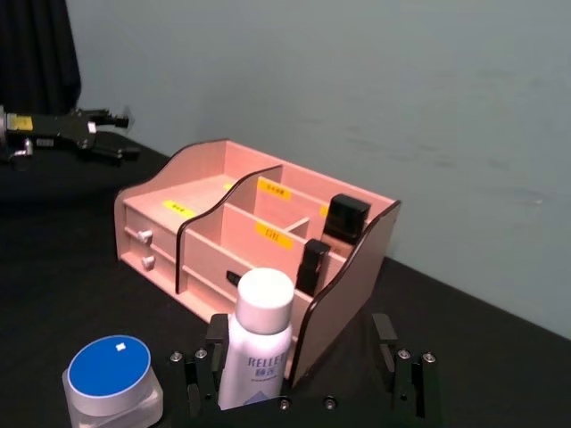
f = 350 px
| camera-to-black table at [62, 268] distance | 42 centimeters |
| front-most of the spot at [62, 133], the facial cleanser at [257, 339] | the facial cleanser at [257, 339] |
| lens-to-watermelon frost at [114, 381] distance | 24 centimeters |
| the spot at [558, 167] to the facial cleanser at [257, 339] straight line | 42 centimeters |
